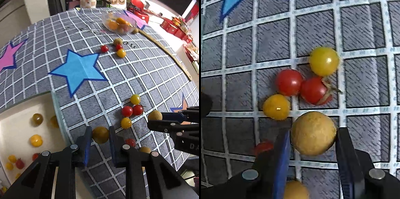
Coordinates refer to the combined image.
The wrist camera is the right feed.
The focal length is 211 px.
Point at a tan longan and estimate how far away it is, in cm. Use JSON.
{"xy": [314, 133], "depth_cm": 11.0}
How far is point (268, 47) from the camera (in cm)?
18.1
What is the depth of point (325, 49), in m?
0.149
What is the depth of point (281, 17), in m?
0.180
